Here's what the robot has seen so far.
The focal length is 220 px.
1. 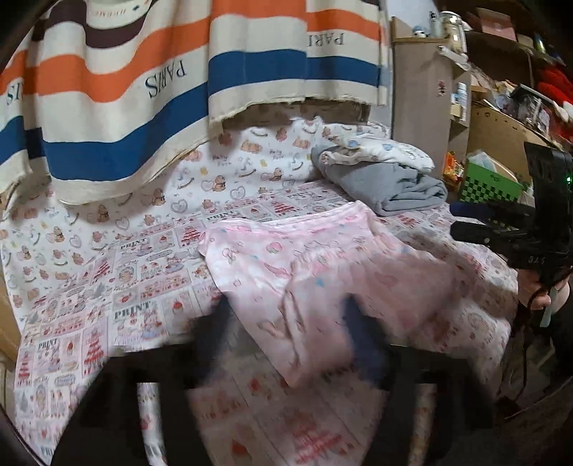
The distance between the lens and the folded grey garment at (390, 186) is 14.1 inches.
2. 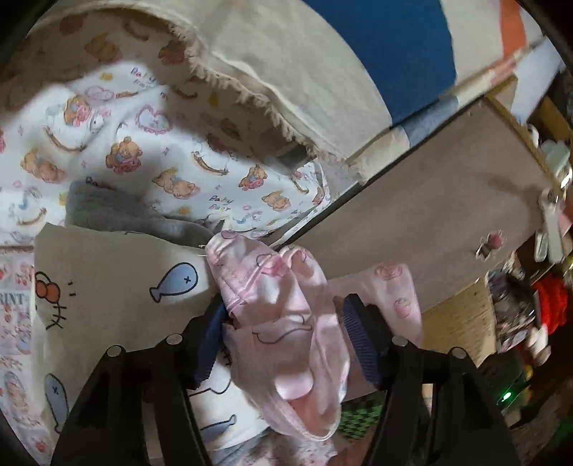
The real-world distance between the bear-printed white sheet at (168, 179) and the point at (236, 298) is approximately 4.6 inches.
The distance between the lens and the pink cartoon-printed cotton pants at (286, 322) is 3.9 inches.
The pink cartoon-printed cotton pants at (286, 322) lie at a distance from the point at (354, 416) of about 11.4 inches.
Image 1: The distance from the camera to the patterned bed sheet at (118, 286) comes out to 9.2 inches.
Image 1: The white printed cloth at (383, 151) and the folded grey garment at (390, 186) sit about 3.0 inches from each other.
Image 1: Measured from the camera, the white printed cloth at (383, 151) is 14.6 inches away.
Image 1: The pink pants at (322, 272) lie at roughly 8.2 inches from the camera.
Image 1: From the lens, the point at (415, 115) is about 20.2 inches away.
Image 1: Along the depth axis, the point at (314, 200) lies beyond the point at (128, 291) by 8.4 inches.
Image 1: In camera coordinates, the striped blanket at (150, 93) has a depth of 8.6 inches.
